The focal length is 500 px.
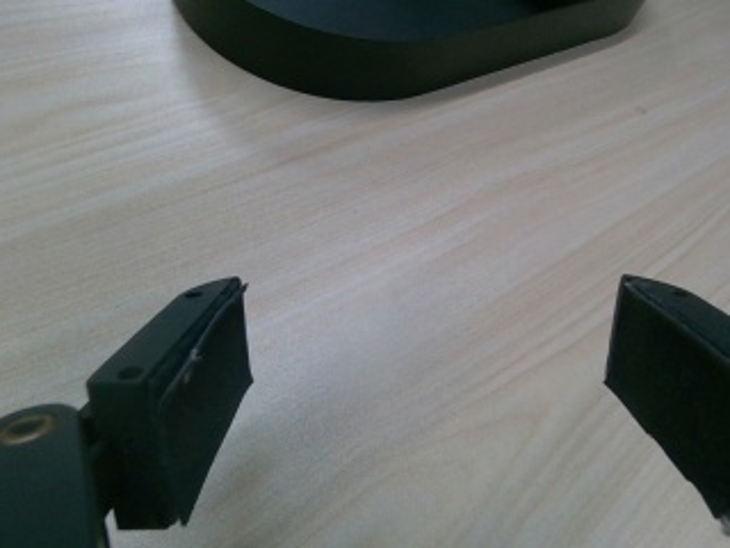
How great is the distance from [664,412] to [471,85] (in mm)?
184

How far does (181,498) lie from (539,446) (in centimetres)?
11.3

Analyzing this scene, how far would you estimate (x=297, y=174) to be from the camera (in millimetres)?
181

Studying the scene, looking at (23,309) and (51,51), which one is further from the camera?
(51,51)

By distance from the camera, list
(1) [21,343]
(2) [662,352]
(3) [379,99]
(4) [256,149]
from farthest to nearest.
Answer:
(3) [379,99], (4) [256,149], (1) [21,343], (2) [662,352]

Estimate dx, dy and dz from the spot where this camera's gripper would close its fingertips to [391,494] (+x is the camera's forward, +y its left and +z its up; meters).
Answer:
(0.021, 0.006, -0.052)

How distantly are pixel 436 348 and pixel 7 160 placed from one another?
149 mm

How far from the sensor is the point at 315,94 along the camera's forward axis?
203 mm

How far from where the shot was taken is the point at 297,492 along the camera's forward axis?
130 millimetres

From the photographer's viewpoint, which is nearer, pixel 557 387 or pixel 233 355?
pixel 233 355

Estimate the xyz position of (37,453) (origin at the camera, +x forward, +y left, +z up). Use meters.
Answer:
(0.059, 0.038, -0.021)

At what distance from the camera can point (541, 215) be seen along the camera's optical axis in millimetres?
197

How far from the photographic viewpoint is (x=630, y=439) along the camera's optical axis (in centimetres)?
15.6

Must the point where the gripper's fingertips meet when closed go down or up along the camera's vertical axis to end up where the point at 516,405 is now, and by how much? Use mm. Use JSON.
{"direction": "down", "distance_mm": 34}

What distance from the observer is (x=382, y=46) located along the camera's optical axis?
0.185 meters

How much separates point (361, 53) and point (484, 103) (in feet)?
0.222

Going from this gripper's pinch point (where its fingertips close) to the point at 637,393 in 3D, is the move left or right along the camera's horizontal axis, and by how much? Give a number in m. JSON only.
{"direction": "right", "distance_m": 0.036}

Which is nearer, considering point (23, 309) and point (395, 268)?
point (23, 309)

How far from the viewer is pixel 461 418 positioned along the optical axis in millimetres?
149

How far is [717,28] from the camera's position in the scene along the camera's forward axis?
1.028 ft

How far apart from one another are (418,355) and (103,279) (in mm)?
97

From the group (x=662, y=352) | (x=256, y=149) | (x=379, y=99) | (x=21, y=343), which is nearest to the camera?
(x=662, y=352)

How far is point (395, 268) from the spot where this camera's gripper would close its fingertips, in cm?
5.8

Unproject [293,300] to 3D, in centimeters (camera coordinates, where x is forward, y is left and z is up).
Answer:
(15.7, 2.2, -0.8)

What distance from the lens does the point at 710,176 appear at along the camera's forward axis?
233 millimetres

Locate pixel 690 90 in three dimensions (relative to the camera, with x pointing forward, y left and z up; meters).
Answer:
(0.269, -0.182, 0.103)

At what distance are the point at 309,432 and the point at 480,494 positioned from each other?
5.1 cm
